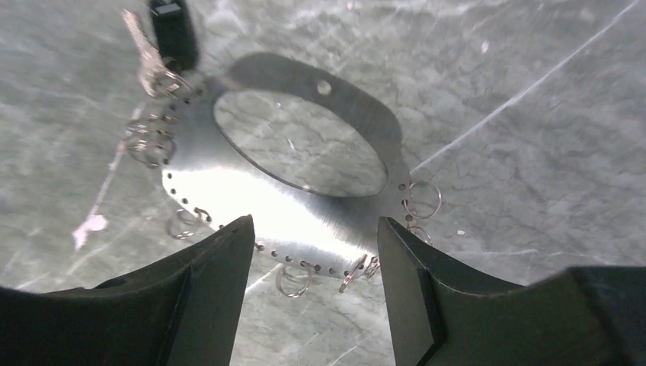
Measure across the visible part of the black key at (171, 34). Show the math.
Physical span ~ 2.4 cm
Opposite edges: (156, 38), (194, 29)
Span in the image = sqrt((194 - 156)**2 + (38 - 29)**2) = 39 px
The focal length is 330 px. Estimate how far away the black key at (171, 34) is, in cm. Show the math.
Distance from the camera = focal length * physical span / span in the image = 330 * 2.4 / 39 = 20.3 cm
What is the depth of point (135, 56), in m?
0.20
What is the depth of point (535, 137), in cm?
18.9
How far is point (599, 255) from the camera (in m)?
0.20
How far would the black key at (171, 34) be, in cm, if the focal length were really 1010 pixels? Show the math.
Distance from the camera = focal length * physical span / span in the image = 1010 * 2.4 / 39 = 62.2 cm
